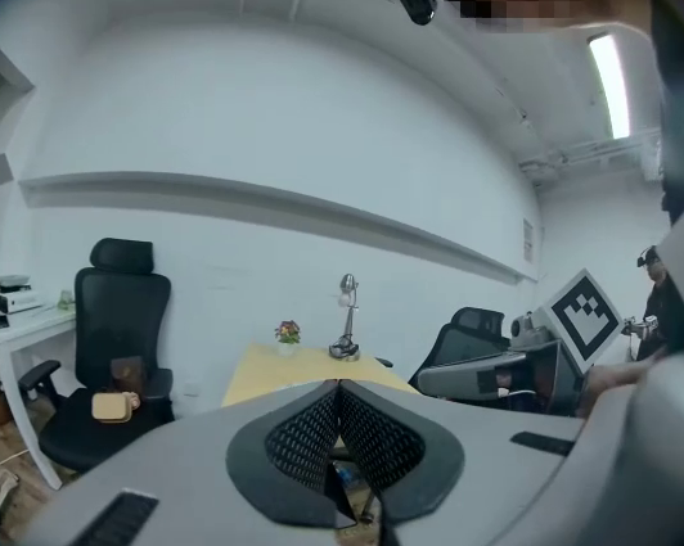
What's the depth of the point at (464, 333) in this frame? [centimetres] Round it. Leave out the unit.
107
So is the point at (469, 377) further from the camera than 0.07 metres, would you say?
yes
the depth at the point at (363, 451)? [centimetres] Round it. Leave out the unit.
7
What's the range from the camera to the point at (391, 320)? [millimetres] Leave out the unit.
1336
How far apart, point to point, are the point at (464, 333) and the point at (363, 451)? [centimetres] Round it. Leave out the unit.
129
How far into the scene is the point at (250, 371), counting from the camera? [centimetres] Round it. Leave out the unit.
57
